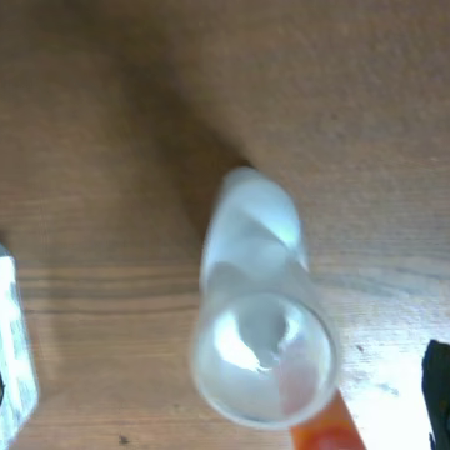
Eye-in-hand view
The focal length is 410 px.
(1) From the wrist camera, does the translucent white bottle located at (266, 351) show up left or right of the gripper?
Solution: Easy: right.
